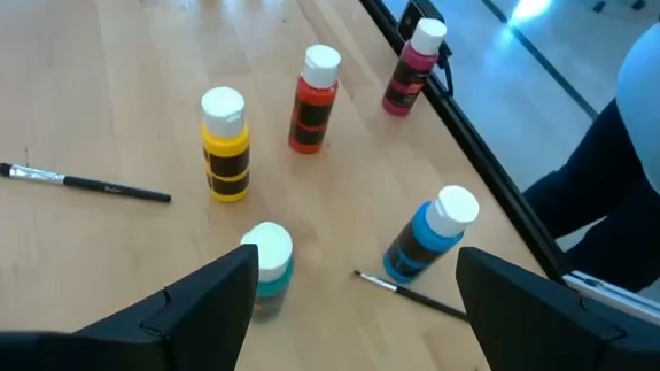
Prompt: In this picture, how far from the camera is pixel (532, 17)?
Response: approx. 95.1 inches

Prompt: depth check: pixel (635, 319) vs pixel (332, 149), which is farther
Response: pixel (332, 149)

Prompt: So which is further, pixel (110, 169) or pixel (130, 74)?
Response: pixel (130, 74)

Prompt: Report the depth value at pixel (307, 140).
Response: approx. 13.4 inches

Prompt: Please tell me the depth of pixel (80, 93) as seen from the camera.
Response: approx. 13.5 inches

Prompt: What's the as-the-crow-flies distance from pixel (110, 169) to pixel (307, 140)?
Response: approx. 6.6 inches

